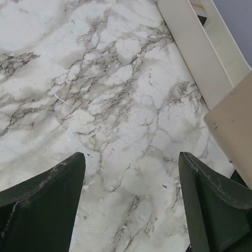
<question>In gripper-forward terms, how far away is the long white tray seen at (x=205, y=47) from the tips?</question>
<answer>0.347 m</answer>
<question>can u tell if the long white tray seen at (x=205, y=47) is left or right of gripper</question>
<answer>right</answer>
